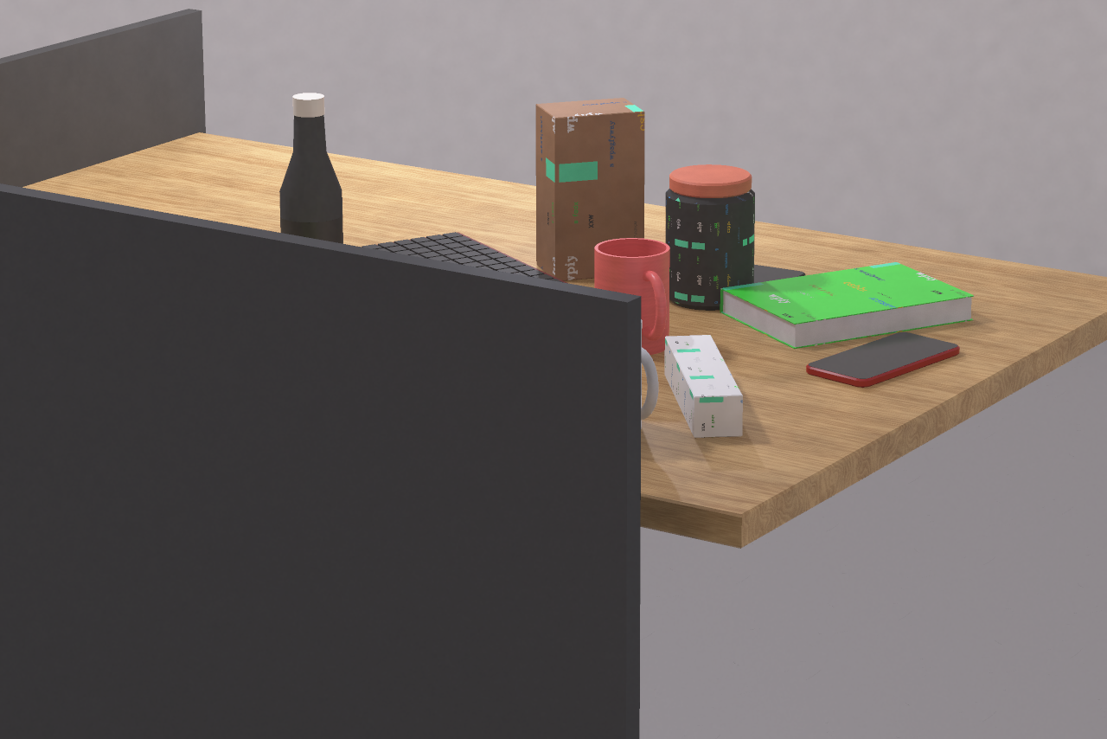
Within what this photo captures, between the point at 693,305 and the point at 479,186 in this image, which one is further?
the point at 479,186

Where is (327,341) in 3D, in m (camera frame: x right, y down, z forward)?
(-0.183, -0.023, 2.833)

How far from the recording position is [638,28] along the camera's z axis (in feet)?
21.37

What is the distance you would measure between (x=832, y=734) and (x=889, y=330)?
4.516 feet

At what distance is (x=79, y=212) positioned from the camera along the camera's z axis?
9.673 ft

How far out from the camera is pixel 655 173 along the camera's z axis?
659.6 centimetres

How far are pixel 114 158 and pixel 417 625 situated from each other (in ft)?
4.46

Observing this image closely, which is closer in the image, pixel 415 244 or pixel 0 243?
pixel 0 243

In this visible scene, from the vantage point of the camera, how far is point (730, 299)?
3.44 m

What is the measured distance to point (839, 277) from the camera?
348.4cm

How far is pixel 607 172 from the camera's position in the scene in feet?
11.64

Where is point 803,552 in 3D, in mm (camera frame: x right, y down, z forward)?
(379, 277, 5325)

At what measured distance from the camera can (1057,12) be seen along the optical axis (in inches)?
257.45

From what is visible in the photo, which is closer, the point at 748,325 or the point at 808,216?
the point at 748,325

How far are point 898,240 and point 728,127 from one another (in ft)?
1.29

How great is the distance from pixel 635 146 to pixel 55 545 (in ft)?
2.64

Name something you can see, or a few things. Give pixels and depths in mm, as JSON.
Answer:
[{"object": "book", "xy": [846, 305], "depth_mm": 3390}, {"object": "jar", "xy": [709, 233], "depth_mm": 3434}]

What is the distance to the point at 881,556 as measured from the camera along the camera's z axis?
208.90 inches
